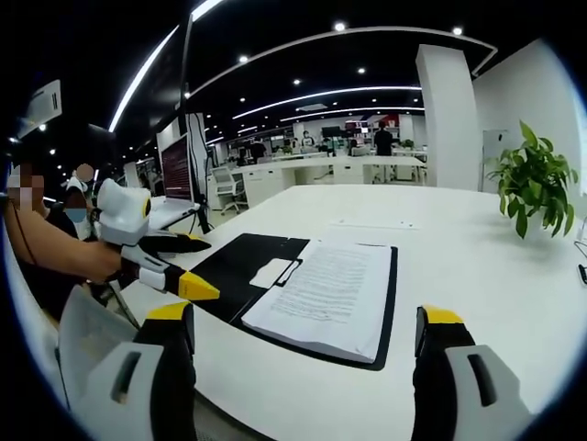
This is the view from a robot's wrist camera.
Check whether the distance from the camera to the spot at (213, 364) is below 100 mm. No
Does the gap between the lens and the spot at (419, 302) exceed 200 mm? Yes
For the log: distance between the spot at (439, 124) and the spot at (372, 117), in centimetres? 444.8 cm
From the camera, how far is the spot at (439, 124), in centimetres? 183.1 cm
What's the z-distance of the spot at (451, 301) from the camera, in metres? 0.243 m
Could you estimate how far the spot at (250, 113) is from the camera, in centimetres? 528.1 cm
